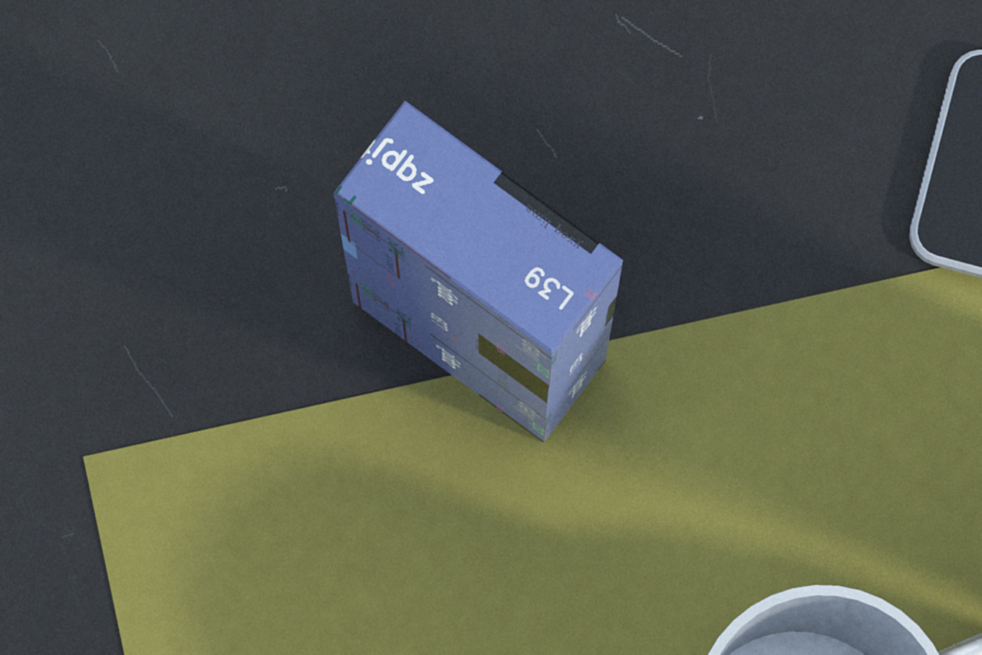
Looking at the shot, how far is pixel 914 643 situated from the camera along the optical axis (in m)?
1.229

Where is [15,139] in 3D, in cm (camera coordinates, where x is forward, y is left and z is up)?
(136.3, 15.9, 6.3)

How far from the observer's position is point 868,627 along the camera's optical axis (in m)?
1.269

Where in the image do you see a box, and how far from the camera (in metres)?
(476, 271), 1.175 metres

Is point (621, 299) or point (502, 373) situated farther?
point (621, 299)

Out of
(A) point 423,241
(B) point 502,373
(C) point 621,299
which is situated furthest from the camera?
(C) point 621,299

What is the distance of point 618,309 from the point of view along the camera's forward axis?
135.3 cm

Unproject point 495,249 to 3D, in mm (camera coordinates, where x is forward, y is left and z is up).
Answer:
(1177, -1, 23)

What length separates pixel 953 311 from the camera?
4.435 feet

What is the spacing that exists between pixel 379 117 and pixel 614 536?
0.531ft

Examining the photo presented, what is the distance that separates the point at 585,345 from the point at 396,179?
4.00 inches

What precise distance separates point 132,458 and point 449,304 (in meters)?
0.171

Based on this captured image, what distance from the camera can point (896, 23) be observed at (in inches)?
53.95

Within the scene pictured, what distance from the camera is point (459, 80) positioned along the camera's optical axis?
1367 mm

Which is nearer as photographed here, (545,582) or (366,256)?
(366,256)

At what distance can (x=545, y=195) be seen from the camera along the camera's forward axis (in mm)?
1360

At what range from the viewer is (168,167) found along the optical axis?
136.1 cm

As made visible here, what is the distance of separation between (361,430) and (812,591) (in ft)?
0.624
